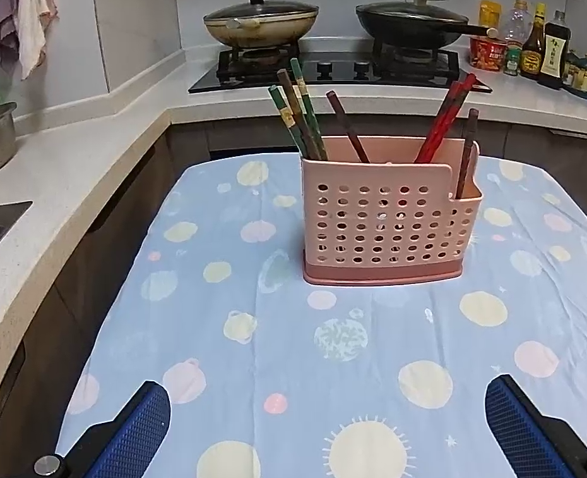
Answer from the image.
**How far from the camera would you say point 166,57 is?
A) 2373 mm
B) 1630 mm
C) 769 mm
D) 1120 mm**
D)

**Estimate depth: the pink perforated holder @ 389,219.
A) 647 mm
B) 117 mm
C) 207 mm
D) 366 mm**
D)

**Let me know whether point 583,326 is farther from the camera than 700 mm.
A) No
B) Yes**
A)

